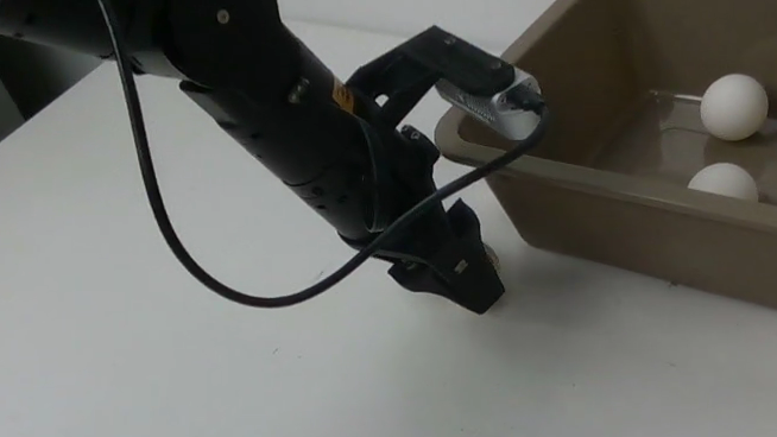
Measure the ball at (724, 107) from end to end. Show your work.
Physical size ~ 4.0 cm
Edges: (700, 107), (768, 107)
Apparent size = 768 - 700 = 68 px
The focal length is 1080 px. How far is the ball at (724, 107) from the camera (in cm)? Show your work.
Distance = focal length * physical size / apparent size = 1080 * 4.0 / 68 = 63.5 cm
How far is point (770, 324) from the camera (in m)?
0.580
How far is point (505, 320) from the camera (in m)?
0.634
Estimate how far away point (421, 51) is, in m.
0.549
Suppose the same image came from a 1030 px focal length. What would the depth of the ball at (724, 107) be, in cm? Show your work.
Distance = focal length * physical size / apparent size = 1030 * 4.0 / 68 = 60.6 cm
